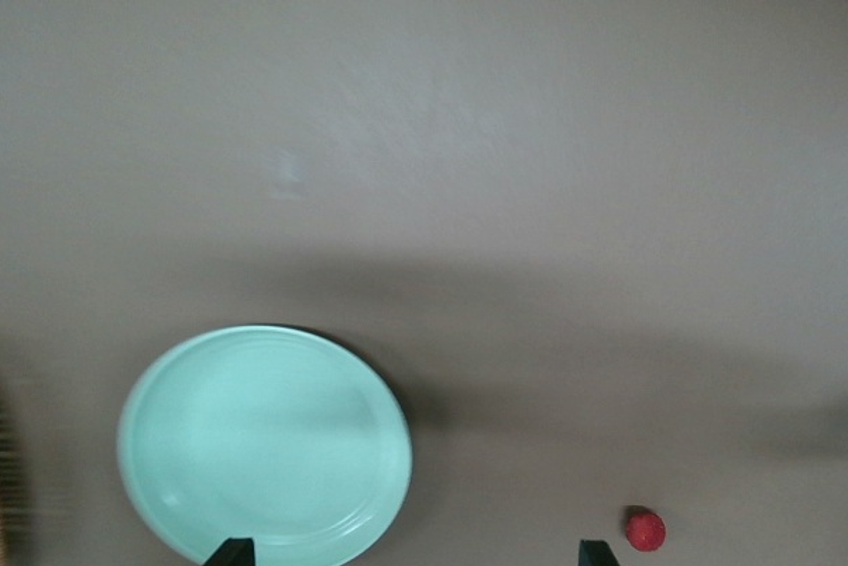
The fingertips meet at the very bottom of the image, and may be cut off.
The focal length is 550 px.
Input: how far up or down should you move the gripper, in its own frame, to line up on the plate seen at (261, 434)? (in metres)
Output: down by 0.023 m
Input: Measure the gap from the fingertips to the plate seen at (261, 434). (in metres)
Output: around 0.269 m
